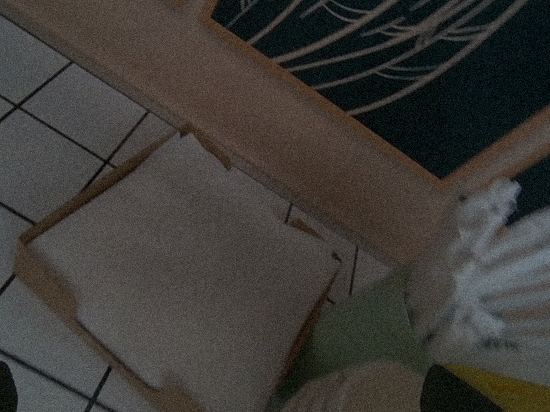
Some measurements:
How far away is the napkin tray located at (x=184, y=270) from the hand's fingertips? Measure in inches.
9.9 in

